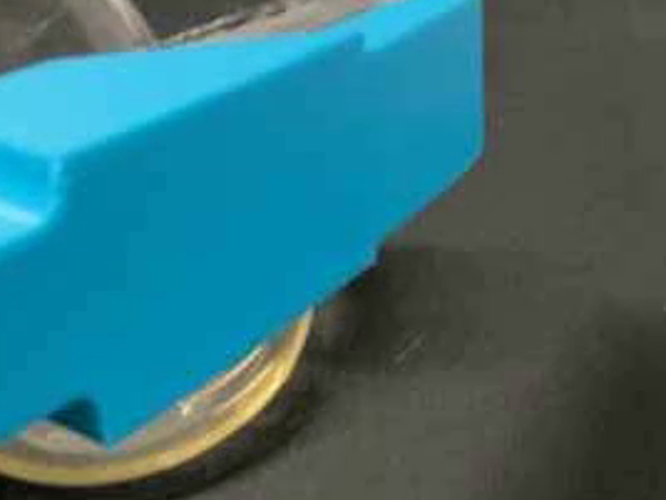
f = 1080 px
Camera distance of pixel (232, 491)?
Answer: Approximately 22.9 cm.
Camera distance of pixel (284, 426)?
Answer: Approximately 23.7 cm.
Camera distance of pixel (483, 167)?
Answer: Approximately 28.2 cm.
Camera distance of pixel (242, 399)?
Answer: Approximately 22.9 cm.
